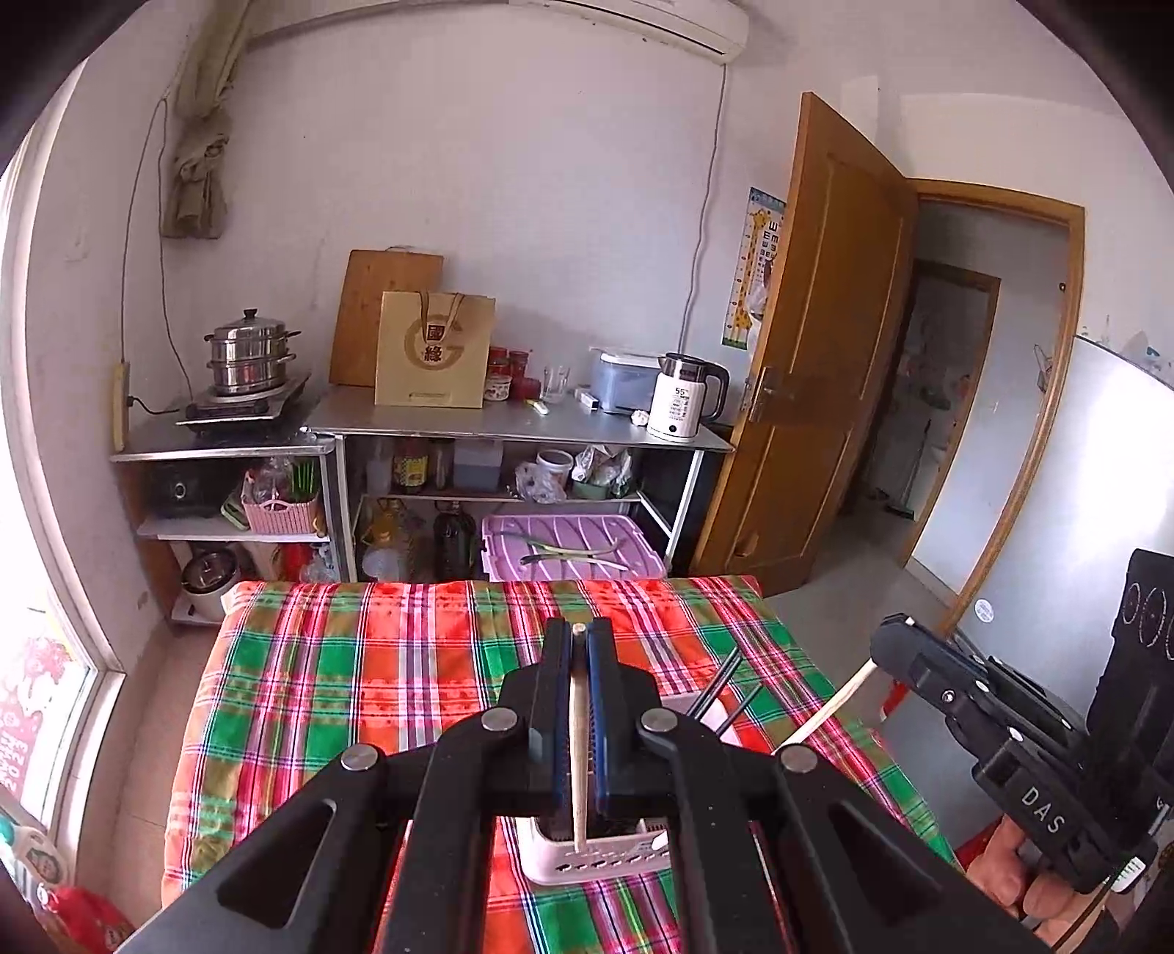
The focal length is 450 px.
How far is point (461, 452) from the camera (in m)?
1.41
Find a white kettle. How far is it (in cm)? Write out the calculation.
Position in the image: (682, 382)
Edge pixels: (681, 441), (696, 358)
Size in pixels = √((696 − 681)² + (441 − 358)²) = 84 px
Physical size ≈ 23.9 cm
Distance = focal length × physical size ÷ size in pixels = 450 × 23.9 ÷ 84 = 128.0 cm
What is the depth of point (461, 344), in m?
1.13
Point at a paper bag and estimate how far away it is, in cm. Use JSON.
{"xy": [434, 336], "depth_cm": 109.0}
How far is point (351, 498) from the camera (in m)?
1.13
